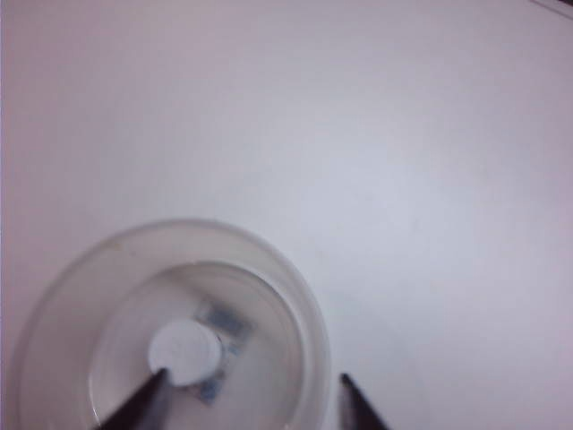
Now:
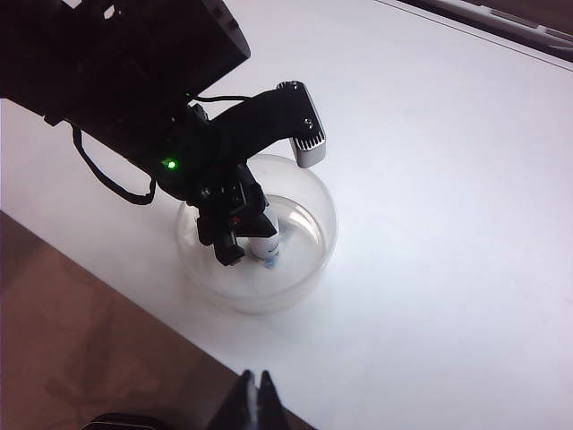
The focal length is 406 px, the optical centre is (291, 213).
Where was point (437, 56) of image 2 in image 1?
[495, 38]
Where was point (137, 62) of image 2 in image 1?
moved
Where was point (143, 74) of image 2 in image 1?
moved
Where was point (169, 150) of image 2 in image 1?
moved
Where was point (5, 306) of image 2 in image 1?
out of view
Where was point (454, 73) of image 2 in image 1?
[521, 67]
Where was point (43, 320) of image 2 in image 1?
out of view
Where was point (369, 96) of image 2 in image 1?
[388, 98]
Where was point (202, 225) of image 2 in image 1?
moved
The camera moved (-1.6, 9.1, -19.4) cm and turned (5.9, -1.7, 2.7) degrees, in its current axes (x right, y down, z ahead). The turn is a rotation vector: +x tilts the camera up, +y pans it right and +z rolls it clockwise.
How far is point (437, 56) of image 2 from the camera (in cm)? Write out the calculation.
In image 1: (495, 38)
Lens distortion: small
With the camera's turn undone = (495, 38) rotated by (-5.9, 1.7, -2.7) degrees = (495, 74)
Parallax in x = 495 − 437 = 58 px
Pixels from centre = 495 − 291 = 204 px
Depth = (focal length × move right − pixels from centre × move ahead) ÷ parallax = (406 × (-1.6) − 204 × (-19.4)) ÷ 58 = (-649.6 − (-3957.6)) ÷ 58 = 3308 ÷ 58 = 57.0 cm
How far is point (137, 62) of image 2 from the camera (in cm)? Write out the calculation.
In image 1: it moved, so can't triangulate
Depth by eye ≈ 20.6 cm
